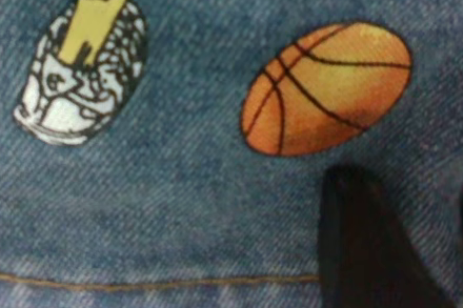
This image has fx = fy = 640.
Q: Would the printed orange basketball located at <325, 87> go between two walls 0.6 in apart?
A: no
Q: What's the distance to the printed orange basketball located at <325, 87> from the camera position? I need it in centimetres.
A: about 10.2 cm
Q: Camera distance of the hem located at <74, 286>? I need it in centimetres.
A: about 12.2 cm
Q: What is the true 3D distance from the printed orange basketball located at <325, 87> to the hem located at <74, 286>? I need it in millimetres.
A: about 60 mm
